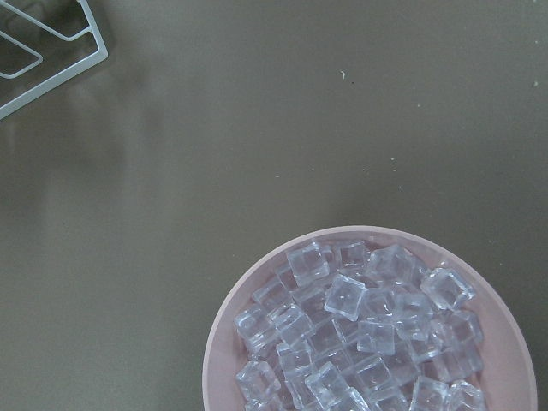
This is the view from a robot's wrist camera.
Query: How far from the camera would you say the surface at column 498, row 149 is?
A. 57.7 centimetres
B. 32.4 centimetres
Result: B
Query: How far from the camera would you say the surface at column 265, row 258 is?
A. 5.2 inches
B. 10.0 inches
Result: B
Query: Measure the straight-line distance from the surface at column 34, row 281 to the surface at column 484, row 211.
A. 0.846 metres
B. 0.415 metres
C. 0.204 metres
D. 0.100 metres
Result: B
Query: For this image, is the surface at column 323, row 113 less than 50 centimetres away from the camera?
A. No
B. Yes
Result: B
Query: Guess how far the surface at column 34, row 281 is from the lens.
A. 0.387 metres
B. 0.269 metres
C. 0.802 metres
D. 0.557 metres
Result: A
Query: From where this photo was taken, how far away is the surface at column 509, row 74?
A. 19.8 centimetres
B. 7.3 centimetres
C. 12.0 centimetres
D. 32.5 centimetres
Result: D
